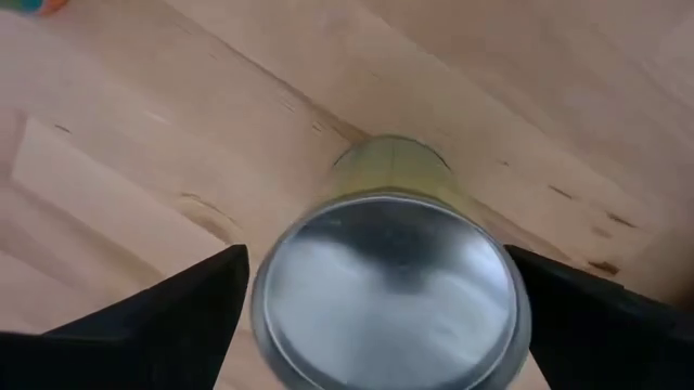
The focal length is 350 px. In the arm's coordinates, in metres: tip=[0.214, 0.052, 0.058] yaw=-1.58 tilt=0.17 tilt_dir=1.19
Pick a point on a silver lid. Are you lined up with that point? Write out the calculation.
Silver lid: at (386, 301)
Where the gripper would land: (379, 256)
Error right in the picture: about 0.003 m
Error up in the picture: about 0.001 m
Picture right, in the arm's axes = (cos(yaw), sin(yaw)) = (cos(-1.58), sin(-1.58)) = (-0.009, -1.000)
Picture up, in the arm's axes = (-sin(yaw), cos(yaw)) = (1.000, -0.009)
Move = error right * picture right + error up * picture up = 0.003 * (-0.009, -1.000) + 0.001 * (1.000, -0.009) = (0.001, -0.003) m
Target = tip + move = (0.214, 0.052) + (0.001, -0.003) = (0.215, 0.049) m
Length of the move = sqrt(0.001^2 + (-0.003)^2) = 0.003 m
Lined up (within 0.02 m)? 0.003 < 0.02, so yes
